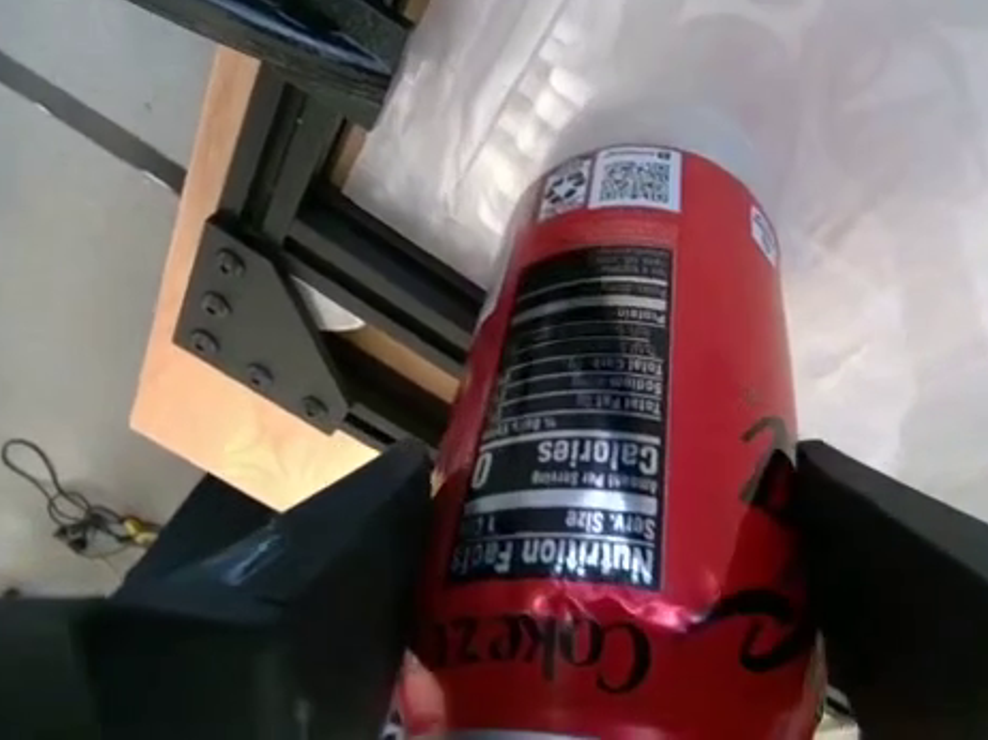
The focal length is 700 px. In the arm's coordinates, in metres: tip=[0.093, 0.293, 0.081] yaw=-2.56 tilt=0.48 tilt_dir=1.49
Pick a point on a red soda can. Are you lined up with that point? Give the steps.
Red soda can: pixel (629, 418)
Where the gripper would land: (688, 218)
Gap right in the image ≈ 0.003 m
Gap up in the image ≈ 0.019 m (measured parallel to the ground, though from here the point appears below the landing spot)
Image right, in the arm's axes = (cos(yaw), sin(yaw)) = (cos(-2.56), sin(-2.56)) = (-0.836, -0.549)
Image up, in the arm's axes = (-sin(yaw), cos(yaw)) = (0.549, -0.836)
Move = gap right × image right + gap up × image up = 0.003 × (-0.836, -0.549) + 0.019 × (0.549, -0.836) = (0.008, -0.018) m
Goal = tip + move = (0.093, 0.293) + (0.008, -0.018) = (0.101, 0.275) m
Distance to move = √(0.008² + (-0.018)²) = 0.01970 m
Lined up (within 0.02 m)? 0.01970 < 0.02, so yes
